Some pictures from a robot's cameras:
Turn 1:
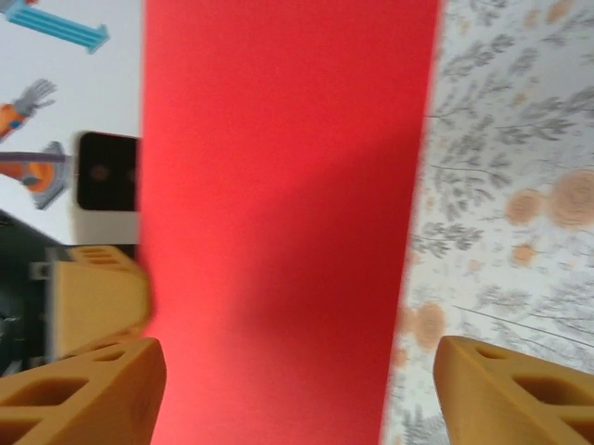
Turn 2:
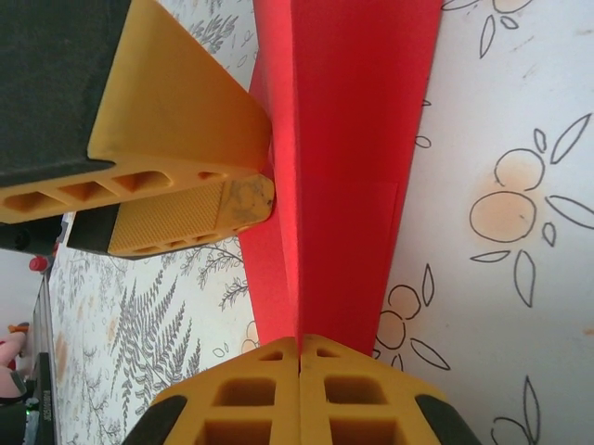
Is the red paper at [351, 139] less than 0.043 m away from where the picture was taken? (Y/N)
N.

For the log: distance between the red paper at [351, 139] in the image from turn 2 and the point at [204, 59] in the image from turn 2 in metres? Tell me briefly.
It's about 0.045 m.

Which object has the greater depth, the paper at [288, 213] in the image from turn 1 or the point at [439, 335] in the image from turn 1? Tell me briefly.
The point at [439, 335] in the image from turn 1, it's more distant.

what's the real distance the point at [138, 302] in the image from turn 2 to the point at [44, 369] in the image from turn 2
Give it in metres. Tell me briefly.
~0.288 m

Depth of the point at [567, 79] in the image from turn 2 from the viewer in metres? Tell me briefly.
It's 0.071 m away.

